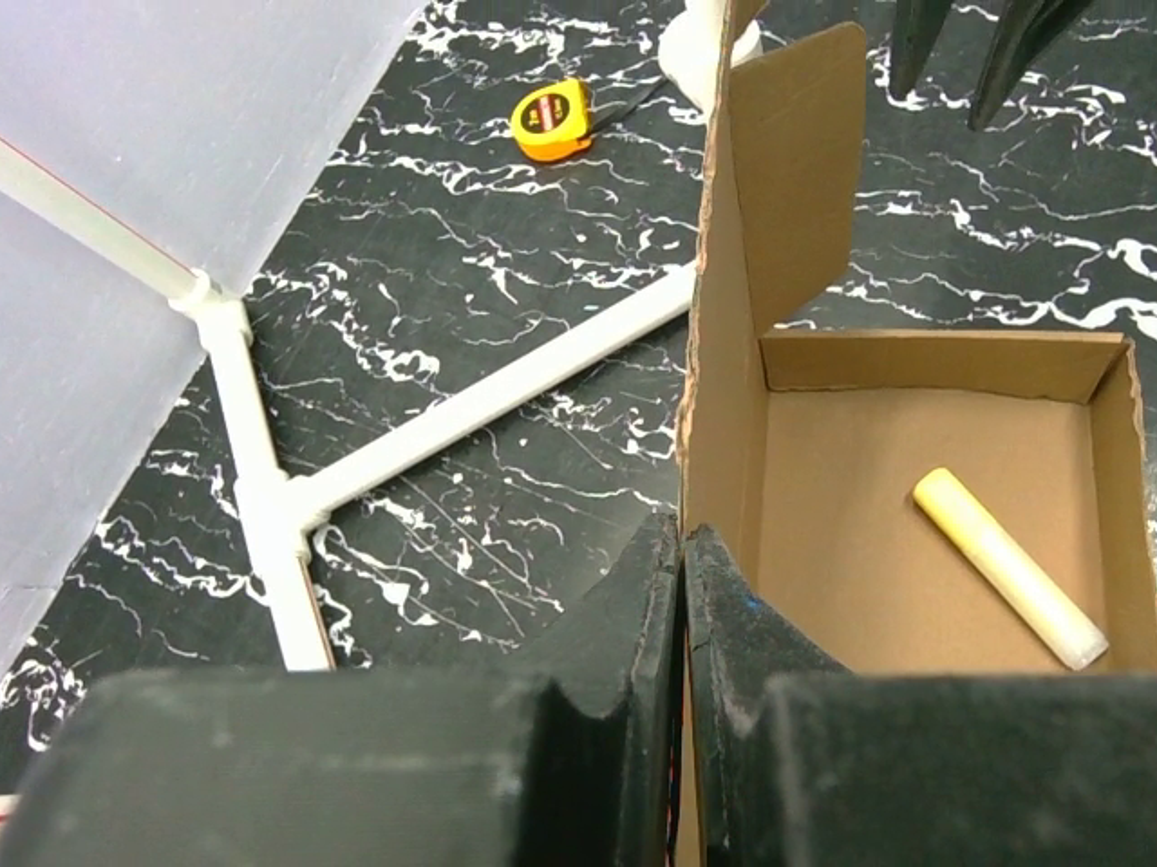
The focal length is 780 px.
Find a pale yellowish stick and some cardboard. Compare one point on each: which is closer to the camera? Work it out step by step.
Pale yellowish stick: at (1049, 613), depth ≈ 37.6 cm
Cardboard: at (827, 414), depth ≈ 44.9 cm
Compare the depths: 37.6 < 44.9
Closer to the camera: pale yellowish stick
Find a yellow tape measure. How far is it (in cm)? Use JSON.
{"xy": [555, 127], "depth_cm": 57.2}
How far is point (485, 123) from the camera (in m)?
0.619
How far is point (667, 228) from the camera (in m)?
0.540
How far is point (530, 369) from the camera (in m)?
0.495
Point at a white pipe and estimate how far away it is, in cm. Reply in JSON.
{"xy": [326, 488], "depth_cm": 49.6}
